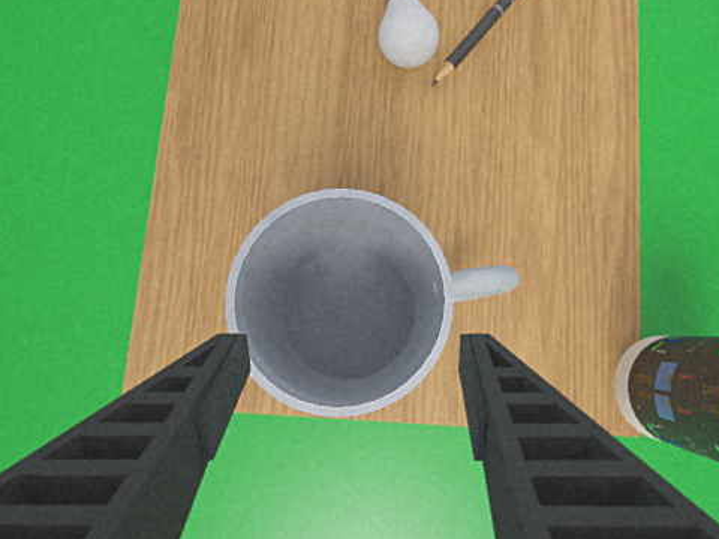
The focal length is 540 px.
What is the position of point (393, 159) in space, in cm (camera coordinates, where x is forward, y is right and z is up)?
(30.2, 2.0, 6.3)

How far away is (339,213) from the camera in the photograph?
0.209 meters

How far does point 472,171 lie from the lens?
0.301m

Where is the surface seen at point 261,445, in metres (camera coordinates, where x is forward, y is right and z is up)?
(0.286, -0.050, -0.091)

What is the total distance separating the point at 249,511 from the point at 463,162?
0.715ft

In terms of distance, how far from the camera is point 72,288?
0.297 metres

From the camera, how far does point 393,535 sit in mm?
281

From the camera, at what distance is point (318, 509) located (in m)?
0.282

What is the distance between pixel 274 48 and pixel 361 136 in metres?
0.074

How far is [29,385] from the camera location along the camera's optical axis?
0.291m

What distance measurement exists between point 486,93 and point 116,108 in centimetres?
21.2

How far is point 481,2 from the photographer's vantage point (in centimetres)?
31.3

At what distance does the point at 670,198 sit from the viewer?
300 millimetres
